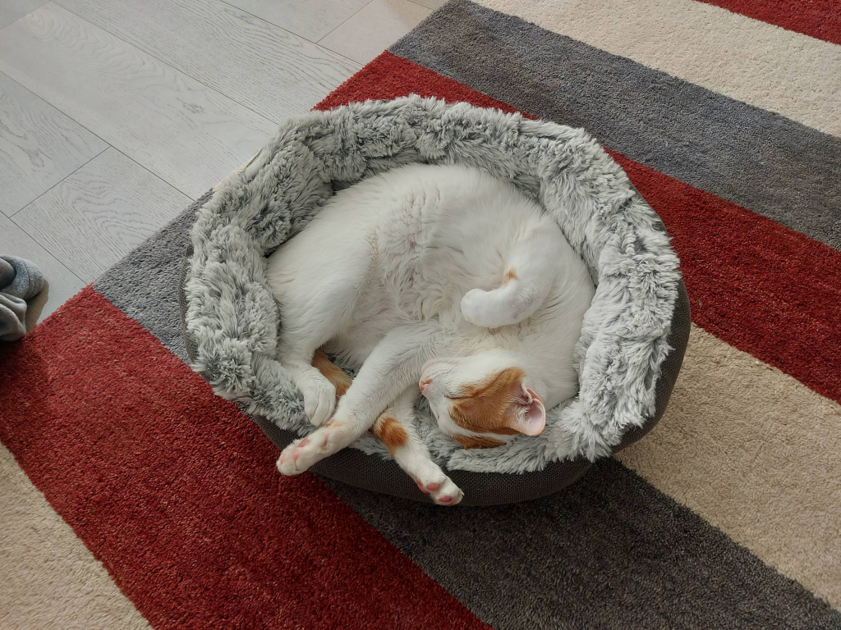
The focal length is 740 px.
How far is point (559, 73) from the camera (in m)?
1.026
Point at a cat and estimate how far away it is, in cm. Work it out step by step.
Location: (429, 316)
Edges: (292, 379), (570, 248)
Span in pixels = √((570 − 292)² + (379 − 248)²) = 307 px
Physical span ≈ 30.6 cm
Depth = focal length × physical span ÷ span in pixels = 740 × 30.6 ÷ 307 = 73.8 cm
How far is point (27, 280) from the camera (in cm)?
88.5
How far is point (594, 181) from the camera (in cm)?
74.8
